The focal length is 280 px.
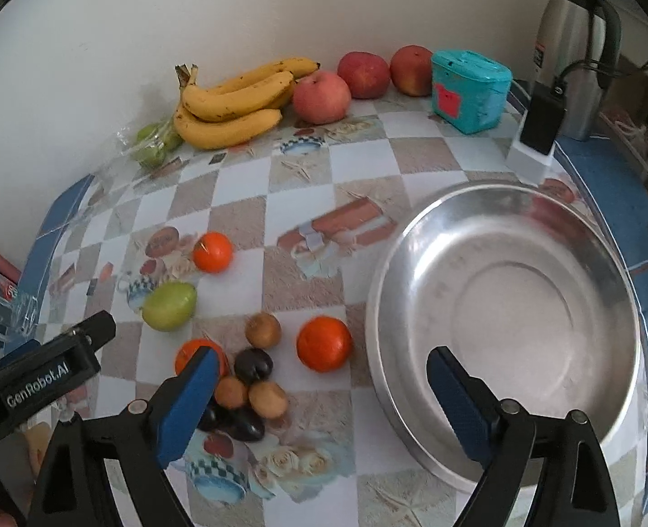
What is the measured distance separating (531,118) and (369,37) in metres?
0.284

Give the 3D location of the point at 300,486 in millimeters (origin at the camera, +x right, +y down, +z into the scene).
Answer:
(-16, 150, 143)

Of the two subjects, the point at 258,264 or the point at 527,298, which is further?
the point at 258,264

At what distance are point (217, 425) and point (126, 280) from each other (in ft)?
0.681

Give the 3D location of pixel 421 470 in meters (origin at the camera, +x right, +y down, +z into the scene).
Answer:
(0.064, 0.134, 0.136)

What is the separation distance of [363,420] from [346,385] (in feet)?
0.090

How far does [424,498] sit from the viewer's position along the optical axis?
4.89 inches

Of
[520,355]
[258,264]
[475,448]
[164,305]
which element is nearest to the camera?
[475,448]

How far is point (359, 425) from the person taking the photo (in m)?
0.160

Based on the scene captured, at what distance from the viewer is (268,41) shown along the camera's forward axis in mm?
325

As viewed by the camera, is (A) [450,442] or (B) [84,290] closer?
(A) [450,442]

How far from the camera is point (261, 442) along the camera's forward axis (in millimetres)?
163

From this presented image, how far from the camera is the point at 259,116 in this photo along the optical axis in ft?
1.022

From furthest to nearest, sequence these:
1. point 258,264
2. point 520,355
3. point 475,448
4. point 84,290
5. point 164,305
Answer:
point 84,290
point 258,264
point 164,305
point 520,355
point 475,448

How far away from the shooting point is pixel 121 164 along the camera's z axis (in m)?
0.345

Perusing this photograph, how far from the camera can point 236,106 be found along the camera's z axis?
298 millimetres

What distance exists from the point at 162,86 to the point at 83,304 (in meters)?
0.386

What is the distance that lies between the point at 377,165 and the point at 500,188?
12.4cm

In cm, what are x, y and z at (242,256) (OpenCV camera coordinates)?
(-7.3, -0.6, 24.3)

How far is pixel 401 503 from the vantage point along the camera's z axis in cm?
12.6

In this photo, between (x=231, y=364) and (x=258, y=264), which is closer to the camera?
(x=231, y=364)

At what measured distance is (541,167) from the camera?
20.9 centimetres

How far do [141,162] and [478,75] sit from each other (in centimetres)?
47.3
